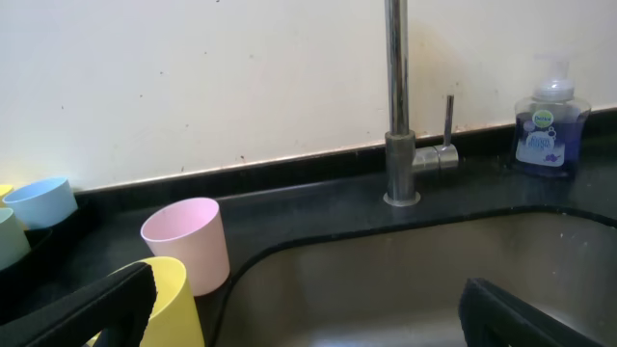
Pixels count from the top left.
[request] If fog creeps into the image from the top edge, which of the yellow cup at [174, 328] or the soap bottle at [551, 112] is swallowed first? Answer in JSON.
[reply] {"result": "the soap bottle"}
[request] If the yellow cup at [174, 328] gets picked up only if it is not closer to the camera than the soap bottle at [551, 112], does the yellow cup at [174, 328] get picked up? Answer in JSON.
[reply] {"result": "no"}
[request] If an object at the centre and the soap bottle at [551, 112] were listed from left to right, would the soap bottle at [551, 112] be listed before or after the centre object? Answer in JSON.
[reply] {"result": "after"}
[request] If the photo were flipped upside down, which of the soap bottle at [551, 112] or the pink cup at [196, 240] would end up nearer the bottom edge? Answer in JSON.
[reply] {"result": "the soap bottle"}
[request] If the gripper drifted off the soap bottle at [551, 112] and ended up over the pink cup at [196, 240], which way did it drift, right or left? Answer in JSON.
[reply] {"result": "left"}
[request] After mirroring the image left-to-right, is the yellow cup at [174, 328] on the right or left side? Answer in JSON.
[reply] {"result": "right"}
